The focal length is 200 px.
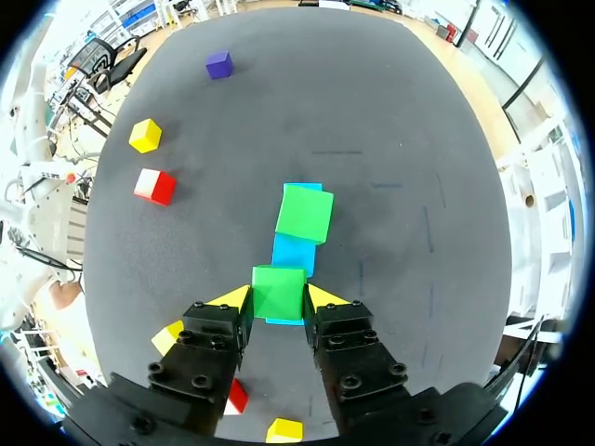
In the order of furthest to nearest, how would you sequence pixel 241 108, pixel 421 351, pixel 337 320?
pixel 241 108 > pixel 421 351 > pixel 337 320

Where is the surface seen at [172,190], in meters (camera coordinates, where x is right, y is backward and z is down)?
(-0.121, -0.185, -0.028)

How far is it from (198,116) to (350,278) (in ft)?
0.81

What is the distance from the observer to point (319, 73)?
0.687 ft

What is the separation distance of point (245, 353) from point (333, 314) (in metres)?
0.13

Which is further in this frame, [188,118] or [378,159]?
[188,118]

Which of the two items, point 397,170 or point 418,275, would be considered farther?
point 397,170

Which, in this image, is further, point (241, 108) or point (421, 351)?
point (241, 108)

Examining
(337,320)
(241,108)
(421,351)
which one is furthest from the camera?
(241,108)

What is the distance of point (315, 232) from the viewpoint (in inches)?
4.38

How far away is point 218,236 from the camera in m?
0.17

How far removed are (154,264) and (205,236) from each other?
0.07m

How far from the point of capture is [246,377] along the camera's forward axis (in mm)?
141

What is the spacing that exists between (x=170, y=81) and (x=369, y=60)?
32.8cm

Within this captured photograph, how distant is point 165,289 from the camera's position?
0.16 m

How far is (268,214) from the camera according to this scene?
0.571ft

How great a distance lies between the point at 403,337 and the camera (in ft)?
0.46

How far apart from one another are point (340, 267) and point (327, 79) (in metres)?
0.23

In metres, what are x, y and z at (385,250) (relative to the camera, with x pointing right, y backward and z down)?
(0.090, -0.160, 0.030)

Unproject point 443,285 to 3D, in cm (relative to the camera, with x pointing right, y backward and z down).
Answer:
(16.6, -14.6, 7.2)

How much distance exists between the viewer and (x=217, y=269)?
0.545 feet

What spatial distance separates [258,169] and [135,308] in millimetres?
216

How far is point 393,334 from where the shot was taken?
5.58 inches
